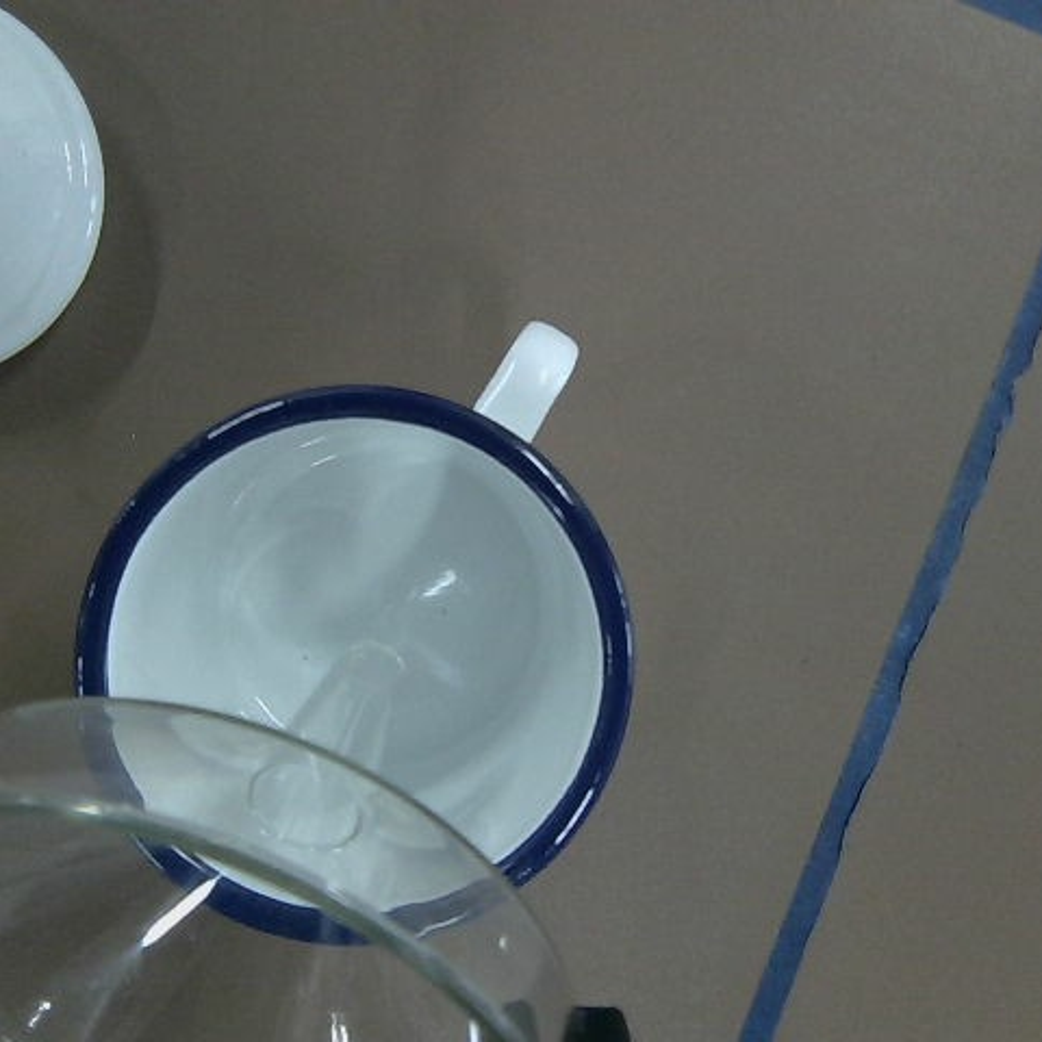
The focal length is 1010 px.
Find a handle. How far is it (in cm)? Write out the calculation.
Position in the image: (528, 367)
Endpoints: (502, 361), (558, 394)
Apparent span = sqrt((558 - 502)^2 + (394 - 361)^2) = 65 px
Real span: about 1.5 cm
Distance = focal length * real span / apparent span = 1010 * 1.5 / 65 = 23.3 cm
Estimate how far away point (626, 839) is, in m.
0.31
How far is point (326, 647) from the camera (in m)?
0.26
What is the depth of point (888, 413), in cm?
30.1
